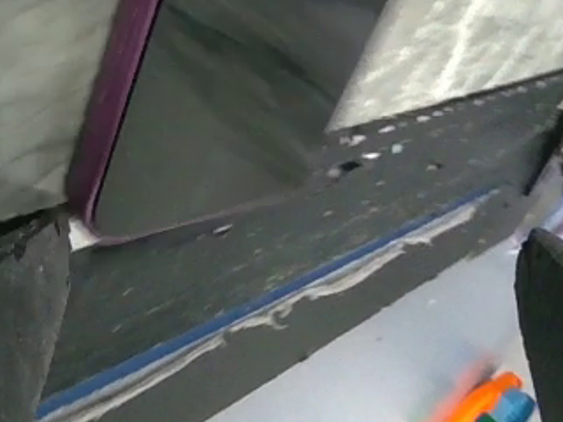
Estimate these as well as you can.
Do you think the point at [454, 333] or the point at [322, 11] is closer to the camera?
the point at [322, 11]
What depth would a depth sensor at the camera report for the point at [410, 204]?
30.3 centimetres
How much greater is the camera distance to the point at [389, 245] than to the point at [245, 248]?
8.4 centimetres
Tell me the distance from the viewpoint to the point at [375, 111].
22.9 centimetres
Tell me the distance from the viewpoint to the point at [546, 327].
12.4 centimetres
